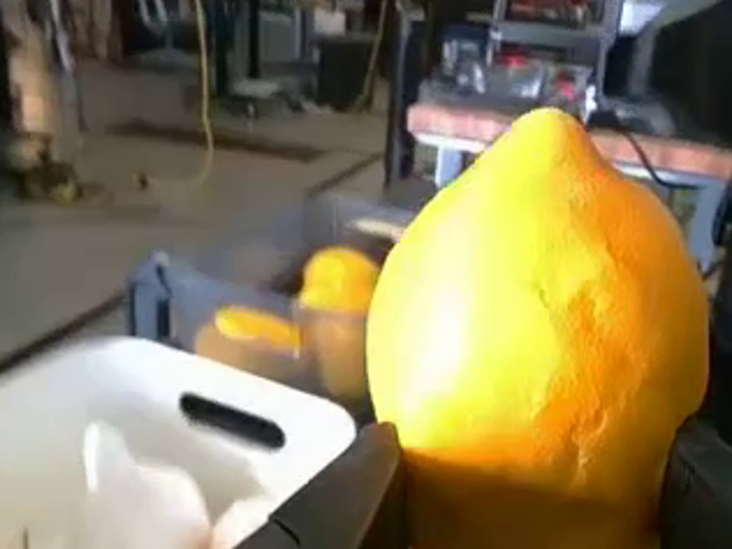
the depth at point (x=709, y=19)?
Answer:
16.7 cm or so.
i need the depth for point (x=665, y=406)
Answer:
Somewhere near 9.1 cm.
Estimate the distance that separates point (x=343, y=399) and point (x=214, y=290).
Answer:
About 9.6 cm apart.
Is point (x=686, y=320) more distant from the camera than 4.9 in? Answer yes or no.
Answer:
no
